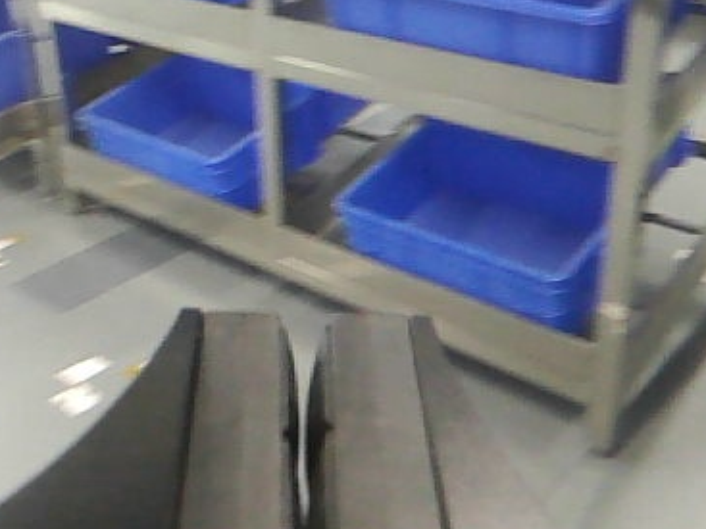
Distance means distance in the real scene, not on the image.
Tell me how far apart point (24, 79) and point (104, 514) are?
7.383ft

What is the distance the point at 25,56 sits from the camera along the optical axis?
205.2 centimetres

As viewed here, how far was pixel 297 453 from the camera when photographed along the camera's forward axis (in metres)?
0.09

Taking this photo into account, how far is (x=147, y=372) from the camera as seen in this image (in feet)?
0.34

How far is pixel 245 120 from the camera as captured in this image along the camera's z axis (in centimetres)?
210.1

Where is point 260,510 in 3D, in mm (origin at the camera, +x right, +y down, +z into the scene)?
(-8, 21, 83)

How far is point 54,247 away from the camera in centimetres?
203.8

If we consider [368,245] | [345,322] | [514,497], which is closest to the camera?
[514,497]

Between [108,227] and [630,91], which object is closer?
[630,91]

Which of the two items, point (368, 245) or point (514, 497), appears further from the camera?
point (368, 245)

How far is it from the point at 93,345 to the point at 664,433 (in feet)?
3.20

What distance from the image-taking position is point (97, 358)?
1694 mm

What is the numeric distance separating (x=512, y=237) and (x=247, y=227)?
49.5 centimetres

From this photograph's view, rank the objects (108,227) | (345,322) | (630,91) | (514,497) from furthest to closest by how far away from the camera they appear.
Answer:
(108,227) → (630,91) → (345,322) → (514,497)

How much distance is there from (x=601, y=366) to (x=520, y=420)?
190mm

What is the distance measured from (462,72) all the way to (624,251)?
33.1 cm

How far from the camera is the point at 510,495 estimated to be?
8.6 centimetres

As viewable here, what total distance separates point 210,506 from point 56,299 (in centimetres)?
187.1

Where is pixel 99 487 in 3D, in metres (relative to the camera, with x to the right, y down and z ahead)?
(-0.022, 0.019, 0.082)

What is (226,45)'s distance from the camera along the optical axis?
1619 millimetres

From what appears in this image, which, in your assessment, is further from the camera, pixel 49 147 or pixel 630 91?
pixel 49 147

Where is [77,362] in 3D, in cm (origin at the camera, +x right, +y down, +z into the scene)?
(-49.1, 17.6, 168.8)

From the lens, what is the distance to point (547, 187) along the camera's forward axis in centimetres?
172.2
